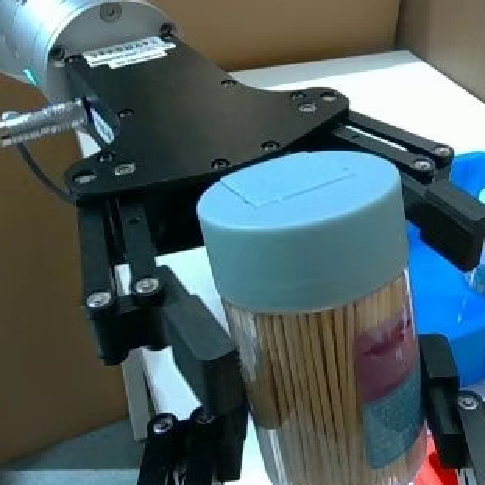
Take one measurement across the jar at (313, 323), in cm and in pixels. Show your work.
Actual span ~ 4.1 cm
Endpoints: (231, 331), (411, 314)
Apparent span = sqrt((411 - 231)**2 + (331 - 314)**2) = 181 px
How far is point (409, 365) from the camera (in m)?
0.14
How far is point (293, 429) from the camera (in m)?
0.14
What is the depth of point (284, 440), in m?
0.14
